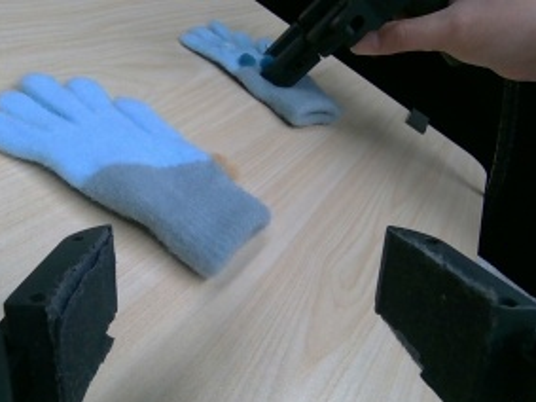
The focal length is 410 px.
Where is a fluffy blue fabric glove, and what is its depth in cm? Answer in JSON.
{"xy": [93, 137], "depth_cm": 18.6}
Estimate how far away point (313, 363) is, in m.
0.168
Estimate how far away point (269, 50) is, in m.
0.318
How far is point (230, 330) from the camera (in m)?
0.162
